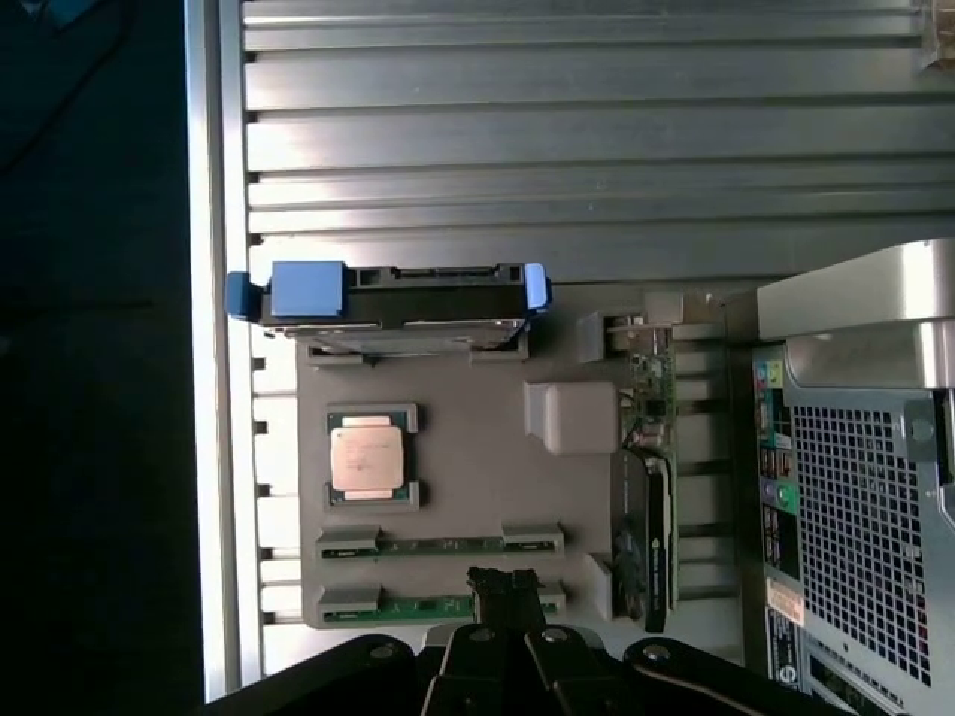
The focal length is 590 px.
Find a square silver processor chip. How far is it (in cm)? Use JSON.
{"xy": [366, 451], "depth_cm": 34.9}
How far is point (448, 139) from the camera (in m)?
0.383
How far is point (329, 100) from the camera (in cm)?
38.1
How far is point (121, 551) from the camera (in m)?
1.190
